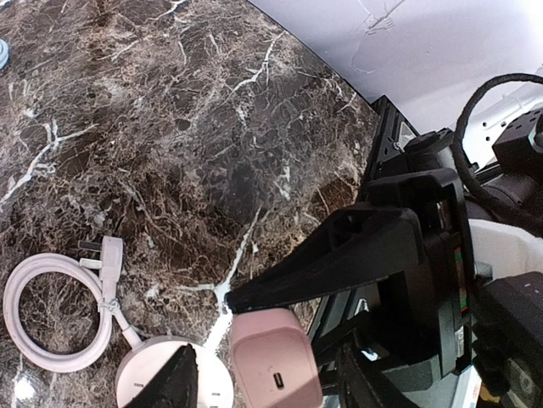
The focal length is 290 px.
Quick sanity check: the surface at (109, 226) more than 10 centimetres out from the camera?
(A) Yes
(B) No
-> A
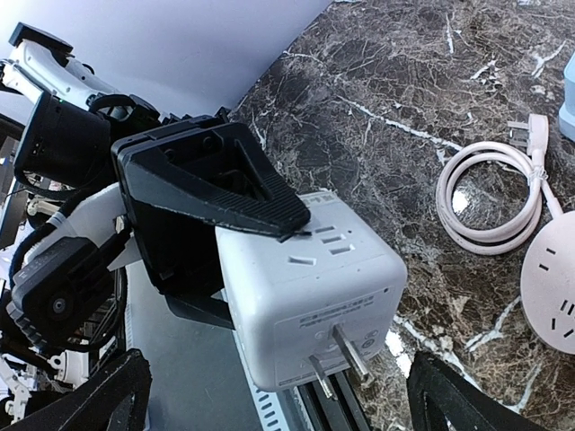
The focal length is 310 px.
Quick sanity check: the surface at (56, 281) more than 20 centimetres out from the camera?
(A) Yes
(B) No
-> B
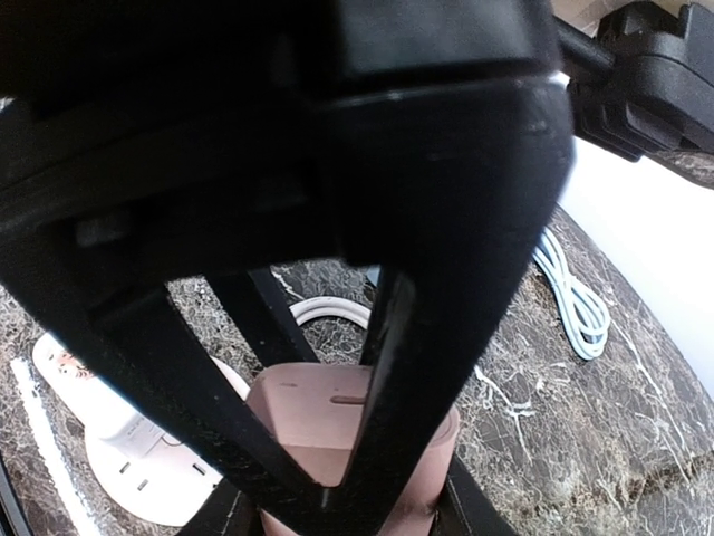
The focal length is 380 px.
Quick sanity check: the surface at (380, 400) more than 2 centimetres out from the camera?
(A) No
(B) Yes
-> B
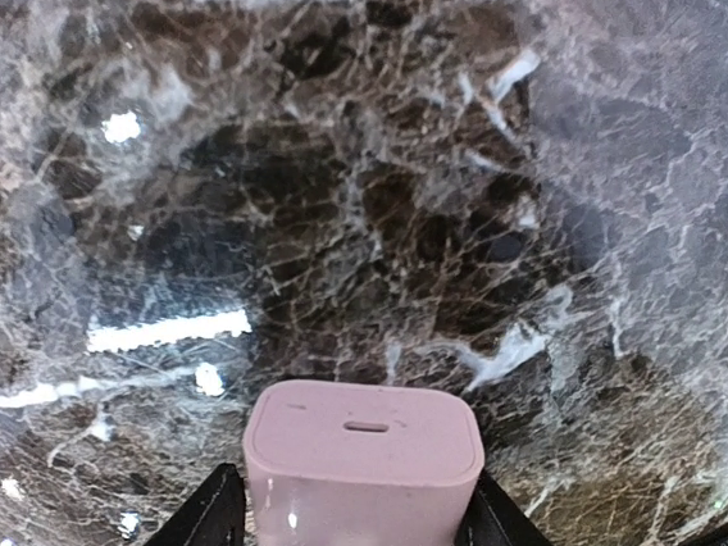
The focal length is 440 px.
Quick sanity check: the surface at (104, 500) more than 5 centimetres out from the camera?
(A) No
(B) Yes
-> B
